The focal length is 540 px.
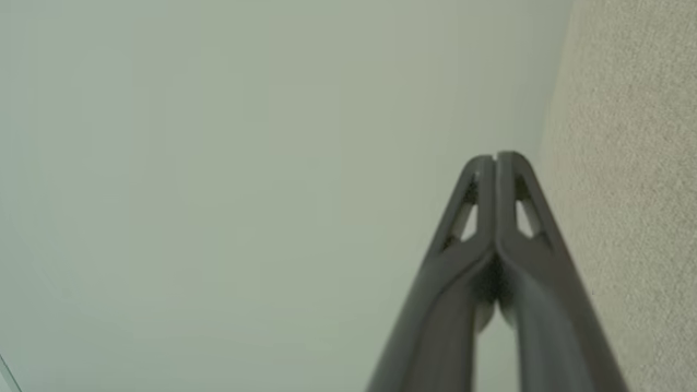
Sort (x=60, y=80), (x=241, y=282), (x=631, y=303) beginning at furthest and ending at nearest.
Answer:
(x=241, y=282) > (x=60, y=80) > (x=631, y=303)

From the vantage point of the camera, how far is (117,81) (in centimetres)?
72.2

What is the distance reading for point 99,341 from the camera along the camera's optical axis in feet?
3.271

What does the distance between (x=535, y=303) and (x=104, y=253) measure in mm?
889

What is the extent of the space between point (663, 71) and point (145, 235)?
29.98 inches

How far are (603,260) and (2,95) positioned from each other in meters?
0.733

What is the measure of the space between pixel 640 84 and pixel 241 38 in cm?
51.4

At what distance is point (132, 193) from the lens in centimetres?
81.9

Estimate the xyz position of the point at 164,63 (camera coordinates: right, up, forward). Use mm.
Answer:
(-217, 162, 703)

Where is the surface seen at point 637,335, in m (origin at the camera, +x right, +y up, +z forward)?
(0.153, -0.076, 0.272)

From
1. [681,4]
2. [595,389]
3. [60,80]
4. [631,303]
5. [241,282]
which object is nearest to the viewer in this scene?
[595,389]

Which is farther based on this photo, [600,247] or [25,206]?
[25,206]

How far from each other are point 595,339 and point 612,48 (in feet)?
0.999

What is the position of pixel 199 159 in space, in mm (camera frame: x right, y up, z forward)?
(-191, 51, 778)

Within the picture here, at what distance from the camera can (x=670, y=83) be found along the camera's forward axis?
0.233m

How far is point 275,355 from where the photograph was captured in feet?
3.285

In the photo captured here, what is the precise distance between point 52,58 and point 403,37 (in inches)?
16.37

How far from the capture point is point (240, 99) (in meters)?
0.720

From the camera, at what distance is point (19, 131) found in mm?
774

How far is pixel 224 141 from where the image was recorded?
2.485 ft

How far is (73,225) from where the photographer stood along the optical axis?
0.855 metres

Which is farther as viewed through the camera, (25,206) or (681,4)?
(25,206)
